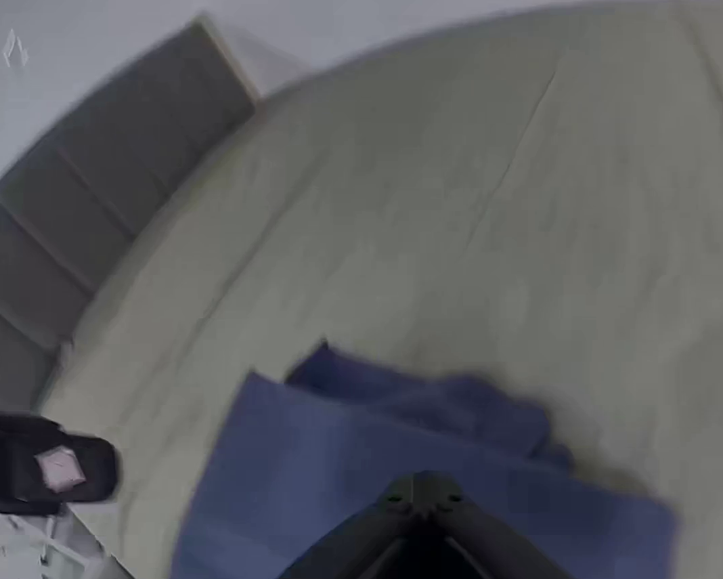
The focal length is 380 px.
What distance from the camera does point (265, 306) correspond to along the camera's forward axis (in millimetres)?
347

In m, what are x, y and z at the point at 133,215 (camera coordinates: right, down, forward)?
(-0.563, -0.187, 0.840)

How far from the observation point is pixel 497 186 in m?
0.305

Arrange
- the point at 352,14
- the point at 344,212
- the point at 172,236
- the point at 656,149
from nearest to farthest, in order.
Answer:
the point at 656,149, the point at 344,212, the point at 172,236, the point at 352,14

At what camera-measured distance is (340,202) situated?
0.403 metres

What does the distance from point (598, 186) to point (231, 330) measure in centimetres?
34.0

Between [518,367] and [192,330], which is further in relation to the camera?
[192,330]

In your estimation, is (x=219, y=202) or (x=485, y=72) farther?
(x=219, y=202)

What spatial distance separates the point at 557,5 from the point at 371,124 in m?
0.633

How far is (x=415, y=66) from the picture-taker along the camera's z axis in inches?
25.14

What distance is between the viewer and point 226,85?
1076 mm

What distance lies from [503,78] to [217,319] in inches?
18.32

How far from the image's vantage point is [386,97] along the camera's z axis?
57.4 cm

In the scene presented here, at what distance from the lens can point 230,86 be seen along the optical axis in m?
1.090

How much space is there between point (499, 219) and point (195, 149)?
97.8 centimetres

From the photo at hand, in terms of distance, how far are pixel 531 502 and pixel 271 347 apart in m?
0.227

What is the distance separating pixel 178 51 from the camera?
0.925 metres

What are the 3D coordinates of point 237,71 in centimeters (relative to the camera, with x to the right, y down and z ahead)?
(-42.6, -71.5, 111.6)

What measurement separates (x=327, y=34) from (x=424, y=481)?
1.209 meters

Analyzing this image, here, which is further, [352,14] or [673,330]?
[352,14]

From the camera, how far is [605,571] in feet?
0.348

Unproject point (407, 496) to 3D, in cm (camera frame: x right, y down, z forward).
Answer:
(1.0, 5.2, 8.7)

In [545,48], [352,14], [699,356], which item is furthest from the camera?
[352,14]
